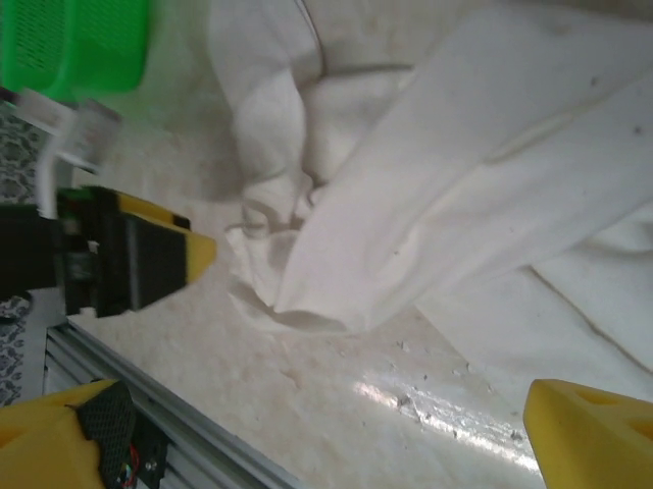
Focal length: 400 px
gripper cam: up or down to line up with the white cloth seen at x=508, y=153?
up
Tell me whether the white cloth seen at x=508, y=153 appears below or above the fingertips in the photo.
above
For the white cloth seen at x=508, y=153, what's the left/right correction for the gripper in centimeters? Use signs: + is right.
8.9
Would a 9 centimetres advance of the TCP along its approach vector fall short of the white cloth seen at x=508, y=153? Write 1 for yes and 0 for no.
1
